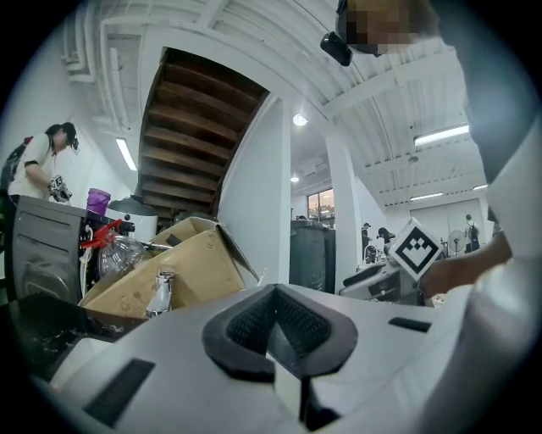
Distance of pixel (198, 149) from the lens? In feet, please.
4.6 feet
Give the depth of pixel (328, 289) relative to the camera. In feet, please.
4.4 feet
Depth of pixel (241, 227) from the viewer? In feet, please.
4.4 feet
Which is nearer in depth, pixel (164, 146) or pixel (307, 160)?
pixel (164, 146)
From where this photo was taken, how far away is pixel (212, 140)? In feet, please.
4.8 feet
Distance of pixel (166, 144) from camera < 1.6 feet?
no
